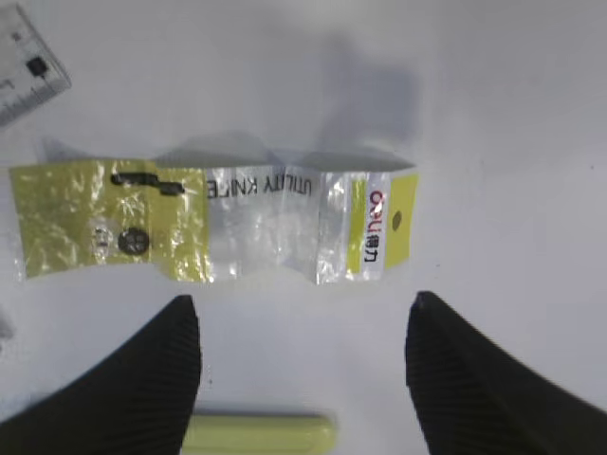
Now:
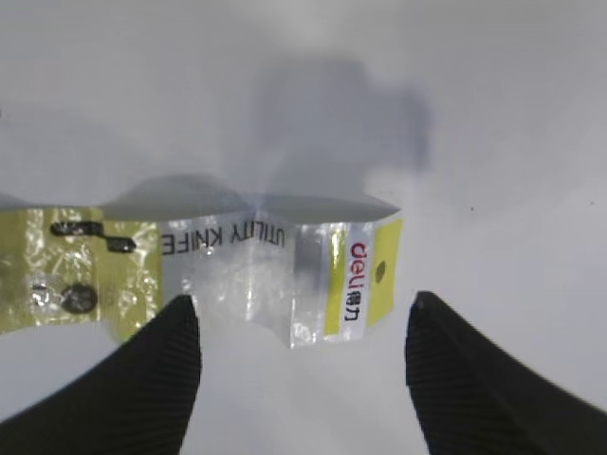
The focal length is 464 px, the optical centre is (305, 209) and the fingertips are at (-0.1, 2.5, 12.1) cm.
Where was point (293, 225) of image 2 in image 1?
[319, 175]
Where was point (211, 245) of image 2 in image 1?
[247, 192]
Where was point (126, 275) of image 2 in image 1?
[176, 216]
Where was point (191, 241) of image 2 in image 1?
[231, 188]
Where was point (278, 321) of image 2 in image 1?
[305, 264]
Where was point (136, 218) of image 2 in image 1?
[184, 166]
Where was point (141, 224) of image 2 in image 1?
[189, 170]
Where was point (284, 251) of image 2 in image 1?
[311, 200]
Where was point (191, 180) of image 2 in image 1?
[231, 136]
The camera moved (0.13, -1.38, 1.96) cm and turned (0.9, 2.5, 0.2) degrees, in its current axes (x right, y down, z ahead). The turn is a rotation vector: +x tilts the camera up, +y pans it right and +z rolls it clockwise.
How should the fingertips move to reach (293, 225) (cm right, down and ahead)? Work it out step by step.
Match in image 1: (319, 175)
Lens distortion: small
With the camera's turn undone = (319, 175) rotated by (-0.9, -2.5, -0.2) degrees = (299, 182)
Shift in y = 182 - 225 = -43 px
Pixels from centre = 182 - 209 = -27 px
Depth = (focal length * move down - pixels from centre * move ahead) / shift = (464 * (-1.38) - (-27) * 1.96) / (-43) = (-640.32 - (-52.92)) / (-43) = -587.4 / (-43) = 13.7 cm
Right of the camera = (x - centre x) * depth / focal length = (293 - 305) * 13.7 / 464 = -0.4 cm
Down from the camera = (y - centre y) * depth / focal length = (225 - 209) * 13.7 / 464 = 0.5 cm
From the fingertips = (right, down, depth) - fingertips = (-0.4, 0.5, 13.7) - (-0.1, 2.5, 12.1) = (-0.3, -2.0, 1.6) cm
Between the fingers? no
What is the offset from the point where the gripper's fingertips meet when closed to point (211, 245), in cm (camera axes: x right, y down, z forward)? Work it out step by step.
Match in image 1: (247, 192)
Lens distortion: small
With the camera's turn undone = (247, 192) rotated by (-0.9, -2.5, -0.2) degrees = (226, 199)
Shift in y = 199 - 245 = -46 px
Pixels from centre = 199 - 209 = -10 px
Depth = (focal length * move down - pixels from centre * move ahead) / shift = (464 * (-1.38) - (-10) * 1.96) / (-46) = (-640.32 - (-19.6)) / (-46) = -620.72 / (-46) = 13.5 cm
Right of the camera = (x - centre x) * depth / focal length = (211 - 305) * 13.5 / 464 = -2.7 cm
Down from the camera = (y - centre y) * depth / focal length = (245 - 209) * 13.5 / 464 = 1.0 cm
From the fingertips = (right, down, depth) - fingertips = (-2.7, 1.0, 13.5) - (-0.1, 2.5, 12.1) = (-2.6, -1.5, 1.4) cm
Between the fingers? no
